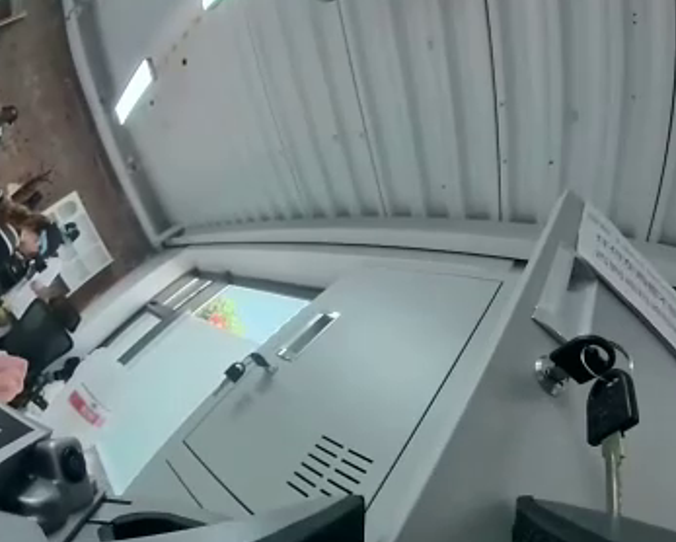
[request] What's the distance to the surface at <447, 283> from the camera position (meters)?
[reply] 0.429 meters
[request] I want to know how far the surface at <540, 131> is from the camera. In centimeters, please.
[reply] 105.1 centimeters
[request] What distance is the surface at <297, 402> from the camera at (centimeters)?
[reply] 32.0 centimeters
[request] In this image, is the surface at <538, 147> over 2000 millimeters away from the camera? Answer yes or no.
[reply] no
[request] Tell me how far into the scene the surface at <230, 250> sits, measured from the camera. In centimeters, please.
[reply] 284.5 centimeters
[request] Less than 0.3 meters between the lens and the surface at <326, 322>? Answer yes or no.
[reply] no
